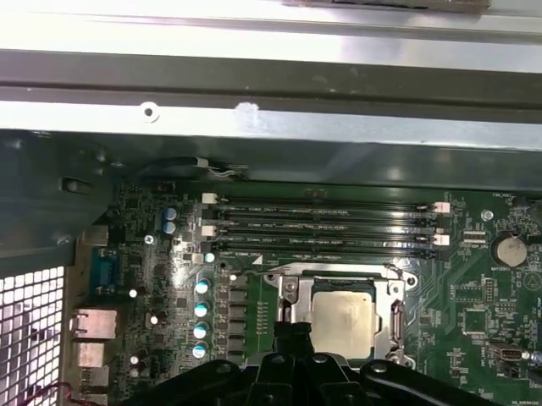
Could you check which is nearer to the camera, the spot at pixel 389,170 or the cover at 392,309? Answer in a sentence. -> The spot at pixel 389,170 is nearer.
Check: the spot at pixel 390,393 nearer than 7 inches to camera? Answer yes or no. -> Yes.
Tell me whether the spot at pixel 428,154 is closer to the camera than the spot at pixel 95,345. Answer yes or no. -> Yes.
